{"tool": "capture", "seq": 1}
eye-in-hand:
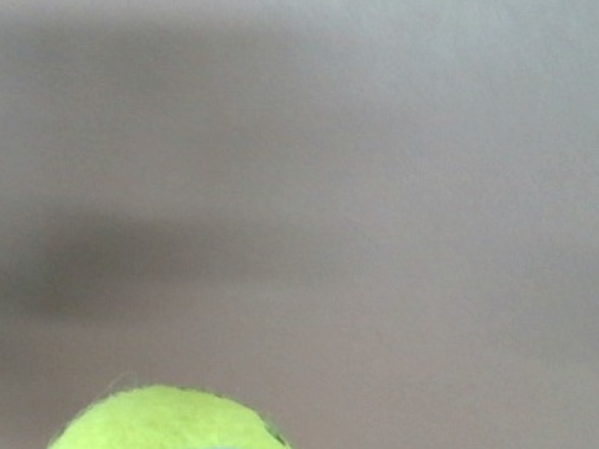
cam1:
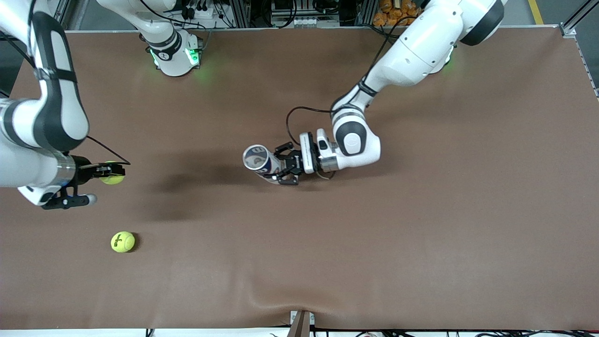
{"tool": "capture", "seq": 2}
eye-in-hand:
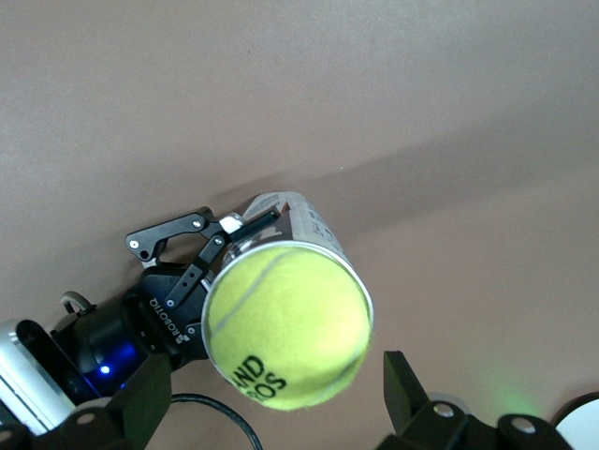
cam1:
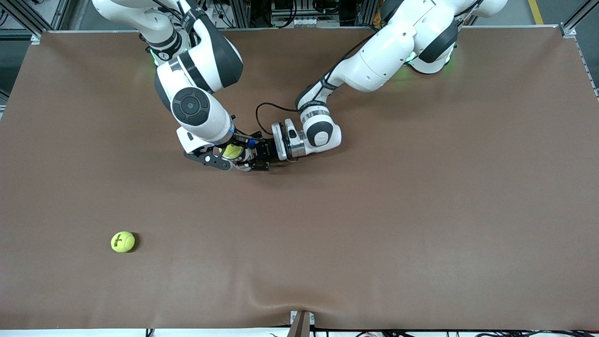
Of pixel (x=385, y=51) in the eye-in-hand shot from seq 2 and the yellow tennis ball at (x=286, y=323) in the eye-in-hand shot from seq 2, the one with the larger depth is pixel (x=385, y=51) in the eye-in-hand shot from seq 2.
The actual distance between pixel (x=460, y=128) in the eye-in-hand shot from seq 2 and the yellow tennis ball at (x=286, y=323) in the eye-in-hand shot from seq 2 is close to 283 millimetres.
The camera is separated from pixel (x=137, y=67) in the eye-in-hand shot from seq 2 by 304 millimetres.
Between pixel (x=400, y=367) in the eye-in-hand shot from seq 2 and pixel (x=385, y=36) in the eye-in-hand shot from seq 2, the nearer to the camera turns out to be pixel (x=400, y=367) in the eye-in-hand shot from seq 2.
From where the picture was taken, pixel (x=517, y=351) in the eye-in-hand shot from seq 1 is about 384 millimetres away.
